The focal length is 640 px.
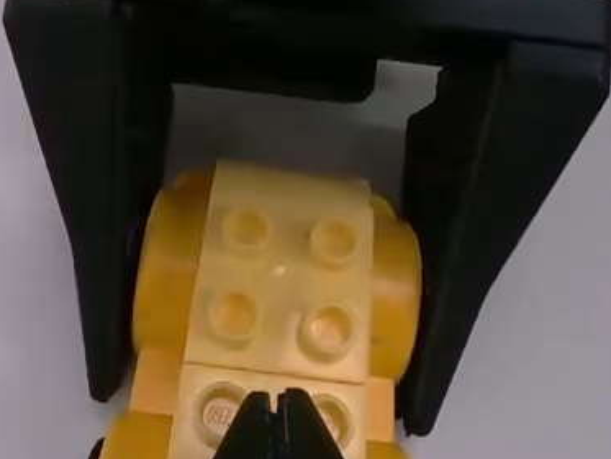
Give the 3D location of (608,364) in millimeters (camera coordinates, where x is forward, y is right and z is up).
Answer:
(161, 74, -33)

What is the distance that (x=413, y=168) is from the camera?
0.16 meters

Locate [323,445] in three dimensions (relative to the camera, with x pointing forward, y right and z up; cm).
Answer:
(7.5, 0.2, -2.5)

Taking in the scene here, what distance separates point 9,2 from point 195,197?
5.0 centimetres

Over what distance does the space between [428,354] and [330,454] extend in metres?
0.06

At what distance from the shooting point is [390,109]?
18.5 cm

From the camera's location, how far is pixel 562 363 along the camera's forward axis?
0.16 m

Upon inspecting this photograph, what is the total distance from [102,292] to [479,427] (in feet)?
0.29

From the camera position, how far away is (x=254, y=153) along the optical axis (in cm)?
17.2

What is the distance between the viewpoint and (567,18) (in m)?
0.10

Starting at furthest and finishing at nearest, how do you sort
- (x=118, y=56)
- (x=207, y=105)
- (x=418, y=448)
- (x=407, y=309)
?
(x=207, y=105) → (x=418, y=448) → (x=407, y=309) → (x=118, y=56)

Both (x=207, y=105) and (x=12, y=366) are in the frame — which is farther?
(x=207, y=105)

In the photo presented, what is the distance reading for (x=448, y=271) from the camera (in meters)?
0.12

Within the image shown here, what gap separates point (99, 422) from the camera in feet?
0.45

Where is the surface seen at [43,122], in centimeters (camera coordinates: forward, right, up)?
(10.6, -4.5, 1.8)

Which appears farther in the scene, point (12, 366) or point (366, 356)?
point (12, 366)

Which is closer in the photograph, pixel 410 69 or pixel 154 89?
pixel 154 89

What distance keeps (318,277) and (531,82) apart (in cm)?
4.9

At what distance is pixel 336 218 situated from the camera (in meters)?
0.12

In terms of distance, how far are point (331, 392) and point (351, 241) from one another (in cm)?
2.7

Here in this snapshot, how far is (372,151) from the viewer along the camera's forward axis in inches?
7.01

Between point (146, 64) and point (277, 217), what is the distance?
0.04m

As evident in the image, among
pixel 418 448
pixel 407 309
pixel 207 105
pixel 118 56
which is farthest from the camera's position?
pixel 207 105
